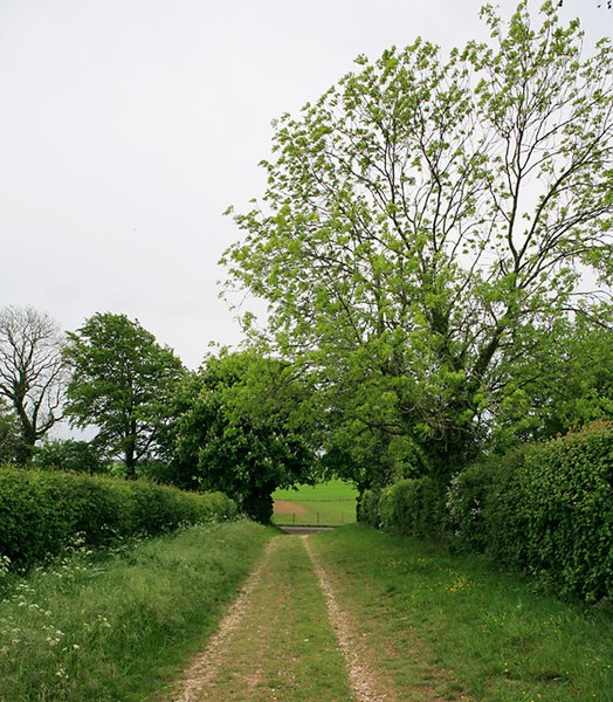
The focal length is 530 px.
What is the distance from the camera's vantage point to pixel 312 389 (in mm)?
15898

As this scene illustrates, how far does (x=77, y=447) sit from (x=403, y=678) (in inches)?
1601

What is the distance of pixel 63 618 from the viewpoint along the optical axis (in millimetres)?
6785

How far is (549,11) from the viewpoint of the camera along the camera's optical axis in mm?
14906

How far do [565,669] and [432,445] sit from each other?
11.0 meters

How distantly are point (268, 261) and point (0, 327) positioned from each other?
33.6 meters

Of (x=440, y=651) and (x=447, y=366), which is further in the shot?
(x=447, y=366)

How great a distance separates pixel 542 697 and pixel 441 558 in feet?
29.9

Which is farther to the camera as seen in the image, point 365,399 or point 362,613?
point 365,399

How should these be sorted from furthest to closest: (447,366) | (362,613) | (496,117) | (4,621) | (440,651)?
(496,117) → (447,366) → (362,613) → (440,651) → (4,621)

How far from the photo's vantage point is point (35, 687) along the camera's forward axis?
525 cm

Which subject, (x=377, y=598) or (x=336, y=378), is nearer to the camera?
(x=377, y=598)

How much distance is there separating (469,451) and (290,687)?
38.6ft

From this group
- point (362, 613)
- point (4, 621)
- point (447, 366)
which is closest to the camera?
point (4, 621)

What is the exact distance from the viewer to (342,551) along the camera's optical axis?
821 inches

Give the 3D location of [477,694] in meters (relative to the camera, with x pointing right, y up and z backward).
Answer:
(1.91, -3.83, -5.91)

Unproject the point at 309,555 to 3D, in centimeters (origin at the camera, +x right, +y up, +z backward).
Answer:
(12, -805, -2089)

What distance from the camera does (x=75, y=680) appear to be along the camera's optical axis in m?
5.60

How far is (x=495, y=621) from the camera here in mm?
7828

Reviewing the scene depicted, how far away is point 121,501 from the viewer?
48.7ft

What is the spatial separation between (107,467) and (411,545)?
31211 mm

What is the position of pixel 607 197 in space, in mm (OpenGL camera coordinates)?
(8522, 4352, -14984)

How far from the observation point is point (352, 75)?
17047 millimetres
